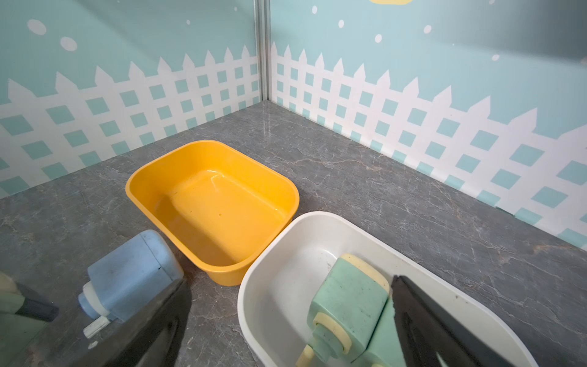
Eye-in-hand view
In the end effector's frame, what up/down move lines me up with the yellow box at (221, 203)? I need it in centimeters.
down: 11.0 centimeters
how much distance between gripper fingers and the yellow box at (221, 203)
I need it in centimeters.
~29.1 centimeters
